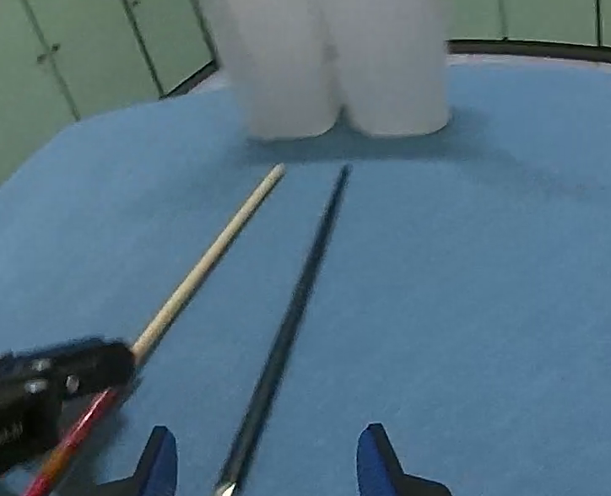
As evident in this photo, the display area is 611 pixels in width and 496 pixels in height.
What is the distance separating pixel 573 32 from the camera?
1618mm

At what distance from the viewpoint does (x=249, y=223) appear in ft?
0.913

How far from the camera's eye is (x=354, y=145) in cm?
32.6

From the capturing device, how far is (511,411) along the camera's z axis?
15.7 centimetres

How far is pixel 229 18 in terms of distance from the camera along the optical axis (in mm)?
294

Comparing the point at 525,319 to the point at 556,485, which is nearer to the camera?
the point at 556,485

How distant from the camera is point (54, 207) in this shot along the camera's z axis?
1.197 ft

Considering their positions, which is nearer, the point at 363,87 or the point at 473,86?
the point at 363,87

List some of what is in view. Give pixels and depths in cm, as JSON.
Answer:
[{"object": "black chopstick", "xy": [293, 320], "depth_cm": 21.0}, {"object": "wooden chopstick", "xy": [201, 269], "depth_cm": 25.0}, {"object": "blue table", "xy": [563, 320], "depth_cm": 18.2}, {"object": "utensil holder", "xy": [334, 34], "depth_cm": 29.5}]

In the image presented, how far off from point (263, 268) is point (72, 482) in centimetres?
12.9

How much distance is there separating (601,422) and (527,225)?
0.357 feet

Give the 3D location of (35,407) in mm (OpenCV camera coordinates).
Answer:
(-67, 39, 112)

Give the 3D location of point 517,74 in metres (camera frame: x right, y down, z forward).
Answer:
(0.171, -0.142, 0.376)

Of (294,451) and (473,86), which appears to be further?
(473,86)

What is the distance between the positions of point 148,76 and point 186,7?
43.8cm

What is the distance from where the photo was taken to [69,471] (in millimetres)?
171

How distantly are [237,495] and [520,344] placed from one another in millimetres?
114

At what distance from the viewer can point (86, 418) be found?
18.6cm
